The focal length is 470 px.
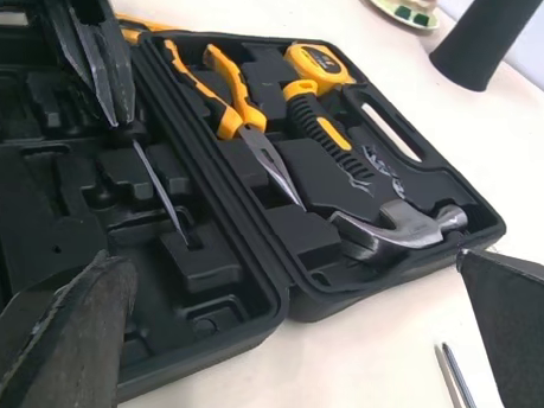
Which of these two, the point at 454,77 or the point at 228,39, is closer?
the point at 228,39

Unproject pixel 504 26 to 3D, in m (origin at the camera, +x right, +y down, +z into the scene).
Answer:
(0.257, -0.196, 0.519)

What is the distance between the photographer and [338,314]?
0.243m

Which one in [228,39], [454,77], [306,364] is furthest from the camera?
[454,77]

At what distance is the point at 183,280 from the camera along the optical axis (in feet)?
0.671

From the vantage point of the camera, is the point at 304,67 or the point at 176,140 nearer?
the point at 176,140

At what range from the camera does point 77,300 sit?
0.229ft

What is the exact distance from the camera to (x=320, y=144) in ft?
1.000

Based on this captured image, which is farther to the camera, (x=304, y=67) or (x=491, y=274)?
(x=304, y=67)

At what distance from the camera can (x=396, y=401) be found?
0.721ft

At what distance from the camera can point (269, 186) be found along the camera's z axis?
0.884ft

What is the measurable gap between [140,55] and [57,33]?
73 millimetres

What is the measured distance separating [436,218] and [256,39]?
0.195 m

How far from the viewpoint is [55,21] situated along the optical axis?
0.770 ft

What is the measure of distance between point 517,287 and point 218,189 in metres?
0.177

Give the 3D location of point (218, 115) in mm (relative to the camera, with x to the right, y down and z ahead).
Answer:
(-33, -54, 288)

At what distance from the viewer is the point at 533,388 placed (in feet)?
0.245

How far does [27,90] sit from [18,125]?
0.98 inches

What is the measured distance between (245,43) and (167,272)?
219 mm

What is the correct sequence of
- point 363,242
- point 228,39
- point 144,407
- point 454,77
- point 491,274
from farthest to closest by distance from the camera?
point 454,77, point 228,39, point 363,242, point 144,407, point 491,274

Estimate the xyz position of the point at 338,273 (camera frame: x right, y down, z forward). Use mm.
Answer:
(35, 37, 245)

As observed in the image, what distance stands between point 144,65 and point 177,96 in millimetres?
35

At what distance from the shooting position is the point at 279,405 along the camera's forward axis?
197mm
